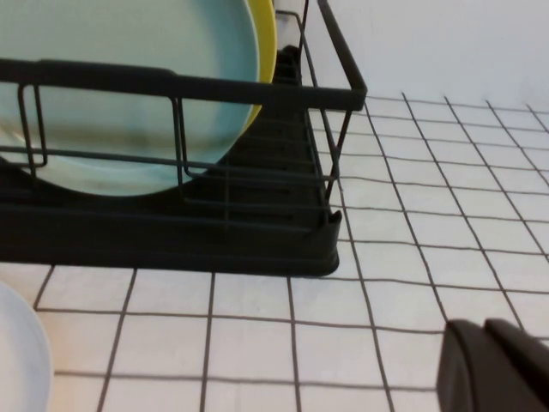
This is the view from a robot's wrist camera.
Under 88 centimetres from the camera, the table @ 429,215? Yes.
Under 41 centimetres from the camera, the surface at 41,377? Yes.
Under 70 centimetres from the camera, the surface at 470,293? Yes.
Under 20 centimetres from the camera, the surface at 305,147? No.
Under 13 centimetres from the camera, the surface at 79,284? No.
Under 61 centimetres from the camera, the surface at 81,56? Yes.
